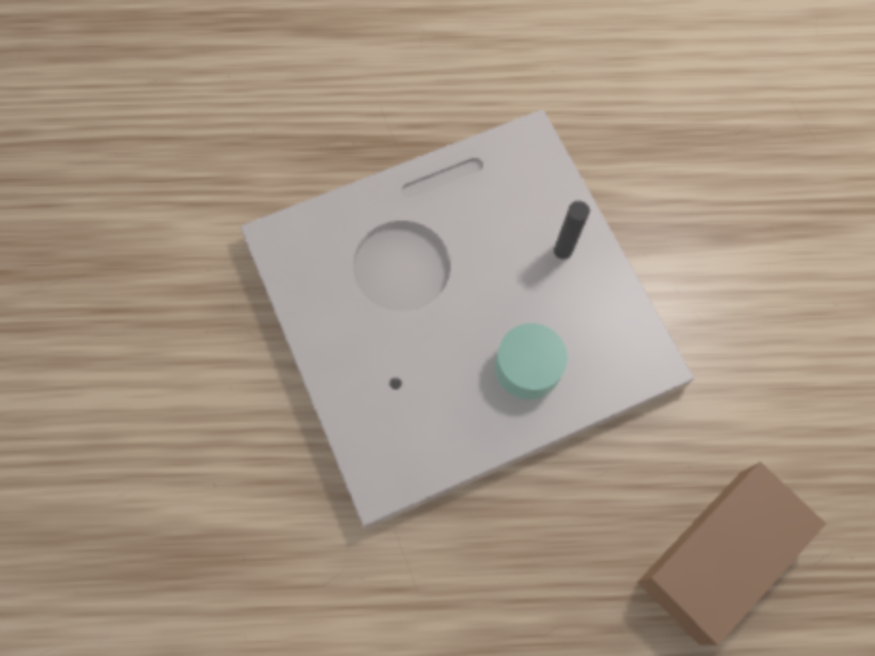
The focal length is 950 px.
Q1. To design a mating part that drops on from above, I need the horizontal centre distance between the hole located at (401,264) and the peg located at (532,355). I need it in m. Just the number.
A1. 0.078

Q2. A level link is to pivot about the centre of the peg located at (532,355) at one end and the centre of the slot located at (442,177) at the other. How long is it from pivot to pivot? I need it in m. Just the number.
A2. 0.106

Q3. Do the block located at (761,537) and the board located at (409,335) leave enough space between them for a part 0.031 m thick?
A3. Yes

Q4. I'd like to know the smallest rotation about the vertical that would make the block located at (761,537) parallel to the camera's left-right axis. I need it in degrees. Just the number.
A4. 44

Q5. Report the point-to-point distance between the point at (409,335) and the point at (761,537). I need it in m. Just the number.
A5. 0.177

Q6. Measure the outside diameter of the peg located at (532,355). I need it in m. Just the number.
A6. 0.031

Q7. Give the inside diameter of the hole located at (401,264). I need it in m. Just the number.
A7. 0.048

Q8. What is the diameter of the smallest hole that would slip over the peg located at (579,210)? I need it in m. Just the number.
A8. 0.010

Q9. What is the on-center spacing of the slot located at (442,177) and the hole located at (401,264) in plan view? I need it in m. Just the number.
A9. 0.052

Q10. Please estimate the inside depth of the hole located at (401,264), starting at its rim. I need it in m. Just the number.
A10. 0.007

